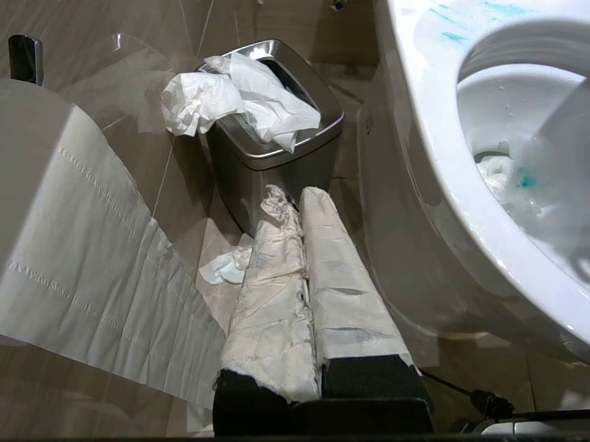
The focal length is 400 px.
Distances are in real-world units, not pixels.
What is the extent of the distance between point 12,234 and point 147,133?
345 millimetres

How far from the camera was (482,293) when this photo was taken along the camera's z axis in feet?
1.318

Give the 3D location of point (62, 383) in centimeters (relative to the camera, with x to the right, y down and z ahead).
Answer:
(-18.6, 13.1, 30.4)

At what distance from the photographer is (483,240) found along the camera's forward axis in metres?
0.340

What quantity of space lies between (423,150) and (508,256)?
0.124 m

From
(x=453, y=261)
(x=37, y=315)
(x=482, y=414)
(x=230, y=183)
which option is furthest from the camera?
(x=230, y=183)

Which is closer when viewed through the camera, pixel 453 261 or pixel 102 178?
pixel 102 178

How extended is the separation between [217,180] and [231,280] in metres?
0.189

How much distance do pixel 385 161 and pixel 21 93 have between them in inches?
24.60

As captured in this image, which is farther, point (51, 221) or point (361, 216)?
point (361, 216)

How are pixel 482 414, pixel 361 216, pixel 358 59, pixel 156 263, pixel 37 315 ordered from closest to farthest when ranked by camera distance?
pixel 37 315, pixel 156 263, pixel 482 414, pixel 361 216, pixel 358 59

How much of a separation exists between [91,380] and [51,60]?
0.271m

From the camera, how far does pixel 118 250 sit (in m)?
0.196

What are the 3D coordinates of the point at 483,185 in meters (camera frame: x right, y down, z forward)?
(0.164, -0.031, 0.367)

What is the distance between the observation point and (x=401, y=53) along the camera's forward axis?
0.448 m

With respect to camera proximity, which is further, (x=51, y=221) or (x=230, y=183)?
(x=230, y=183)

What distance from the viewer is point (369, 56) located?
43.93 inches

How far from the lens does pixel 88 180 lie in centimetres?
16.2

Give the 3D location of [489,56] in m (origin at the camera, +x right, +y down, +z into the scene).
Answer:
(0.238, -0.203, 0.518)

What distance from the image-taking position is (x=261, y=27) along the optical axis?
1.055m

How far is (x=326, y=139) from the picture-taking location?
21.59 inches

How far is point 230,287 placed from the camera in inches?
28.63

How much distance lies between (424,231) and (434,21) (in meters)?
0.245
